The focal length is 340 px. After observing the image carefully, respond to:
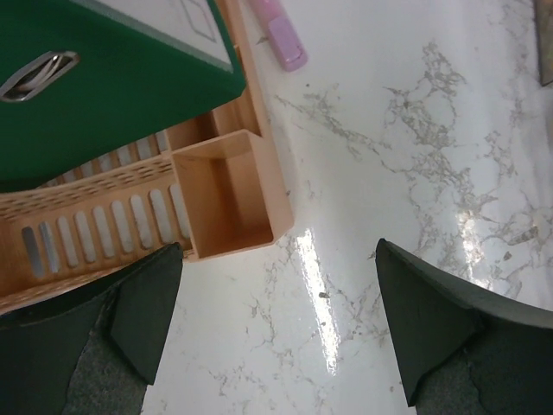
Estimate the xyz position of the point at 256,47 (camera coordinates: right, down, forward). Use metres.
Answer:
(-0.024, -0.154, 0.322)

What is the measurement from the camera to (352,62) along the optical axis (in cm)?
30.7

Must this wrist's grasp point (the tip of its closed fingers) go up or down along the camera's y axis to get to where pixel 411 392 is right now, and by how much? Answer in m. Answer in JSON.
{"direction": "down", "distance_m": 0.042}

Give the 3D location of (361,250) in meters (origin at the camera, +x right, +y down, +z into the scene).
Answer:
(0.075, 0.039, 0.317)

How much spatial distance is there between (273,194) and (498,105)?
208 mm

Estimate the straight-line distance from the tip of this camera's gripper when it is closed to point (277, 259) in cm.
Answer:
18.6

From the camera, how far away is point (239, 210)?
33.3cm

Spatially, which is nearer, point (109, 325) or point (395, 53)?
point (109, 325)

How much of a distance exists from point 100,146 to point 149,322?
0.600ft

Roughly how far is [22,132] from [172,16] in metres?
0.10

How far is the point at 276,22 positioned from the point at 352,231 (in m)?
0.20

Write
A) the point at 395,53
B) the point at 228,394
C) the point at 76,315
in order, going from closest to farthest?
the point at 76,315, the point at 395,53, the point at 228,394

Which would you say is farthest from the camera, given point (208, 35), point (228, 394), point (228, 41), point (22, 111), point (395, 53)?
point (228, 394)

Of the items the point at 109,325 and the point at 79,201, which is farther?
the point at 79,201

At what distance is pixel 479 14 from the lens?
0.935 feet

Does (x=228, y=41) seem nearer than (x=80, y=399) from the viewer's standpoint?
No

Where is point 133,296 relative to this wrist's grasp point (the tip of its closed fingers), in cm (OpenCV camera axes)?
(-4.3, 0.8, -4.8)

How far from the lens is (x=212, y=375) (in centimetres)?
35.5

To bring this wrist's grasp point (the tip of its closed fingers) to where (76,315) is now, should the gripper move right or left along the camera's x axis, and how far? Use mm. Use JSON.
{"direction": "left", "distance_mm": 44}

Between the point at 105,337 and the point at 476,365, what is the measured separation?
88 millimetres

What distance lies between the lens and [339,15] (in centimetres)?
30.6

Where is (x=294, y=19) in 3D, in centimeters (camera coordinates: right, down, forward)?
(1.2, -17.6, 31.3)

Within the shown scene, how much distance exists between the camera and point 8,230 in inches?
14.74

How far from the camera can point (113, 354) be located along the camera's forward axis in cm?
9.0

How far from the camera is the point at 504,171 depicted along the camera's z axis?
29.0 centimetres

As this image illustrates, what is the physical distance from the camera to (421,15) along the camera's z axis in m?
0.29

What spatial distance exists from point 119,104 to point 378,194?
0.730ft
